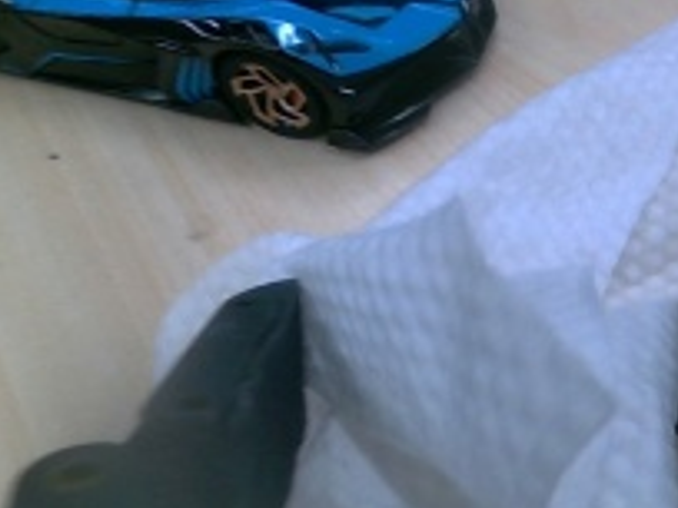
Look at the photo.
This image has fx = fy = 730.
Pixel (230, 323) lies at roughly 86 mm from the camera.
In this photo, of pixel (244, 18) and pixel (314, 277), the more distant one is pixel (244, 18).
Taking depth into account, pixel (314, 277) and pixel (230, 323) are 16 mm apart.
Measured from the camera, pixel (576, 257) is 95 mm away.
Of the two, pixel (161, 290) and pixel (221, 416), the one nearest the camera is pixel (221, 416).
